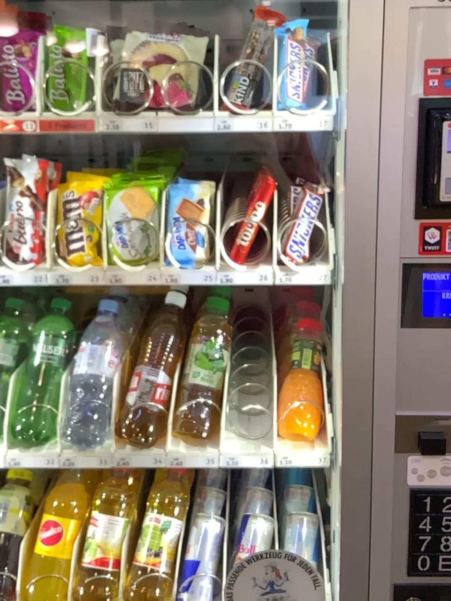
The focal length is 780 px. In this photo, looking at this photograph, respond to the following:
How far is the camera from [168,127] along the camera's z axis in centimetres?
101

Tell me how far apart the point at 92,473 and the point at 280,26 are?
76 cm

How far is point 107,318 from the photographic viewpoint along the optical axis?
1327 mm

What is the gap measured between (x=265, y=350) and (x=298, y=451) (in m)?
0.34

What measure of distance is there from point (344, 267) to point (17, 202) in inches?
19.0

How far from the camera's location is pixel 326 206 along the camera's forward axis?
1.03 meters

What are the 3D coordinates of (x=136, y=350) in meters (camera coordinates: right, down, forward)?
(-0.14, 0.08, 1.24)

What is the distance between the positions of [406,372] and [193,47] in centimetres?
51

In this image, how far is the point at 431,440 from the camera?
947 millimetres

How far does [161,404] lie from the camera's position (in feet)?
3.84

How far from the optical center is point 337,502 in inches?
38.3

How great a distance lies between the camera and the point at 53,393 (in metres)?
1.22

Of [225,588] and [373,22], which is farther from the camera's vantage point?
[225,588]

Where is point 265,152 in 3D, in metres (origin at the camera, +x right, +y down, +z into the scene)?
(0.06, -0.24, 1.23)

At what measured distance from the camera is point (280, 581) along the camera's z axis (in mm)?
1036

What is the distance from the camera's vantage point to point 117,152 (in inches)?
52.3

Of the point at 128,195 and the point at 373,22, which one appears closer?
the point at 373,22

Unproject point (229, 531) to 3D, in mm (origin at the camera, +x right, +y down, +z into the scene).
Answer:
(7, 380, 1328)

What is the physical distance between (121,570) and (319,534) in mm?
326

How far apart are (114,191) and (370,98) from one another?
1.36 ft
